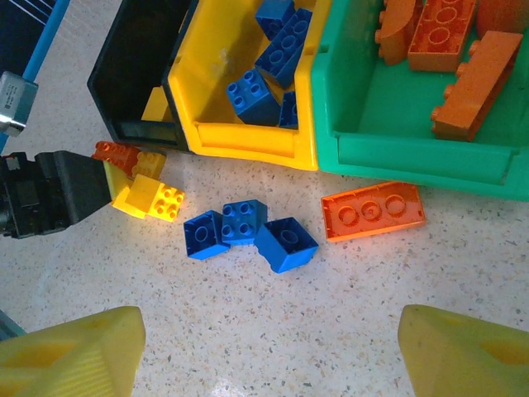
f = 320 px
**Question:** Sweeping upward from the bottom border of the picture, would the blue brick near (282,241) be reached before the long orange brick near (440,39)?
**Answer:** Yes

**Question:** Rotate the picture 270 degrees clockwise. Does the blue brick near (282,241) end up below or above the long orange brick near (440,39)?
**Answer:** Below

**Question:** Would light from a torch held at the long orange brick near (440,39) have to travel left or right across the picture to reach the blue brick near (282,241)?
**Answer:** Left

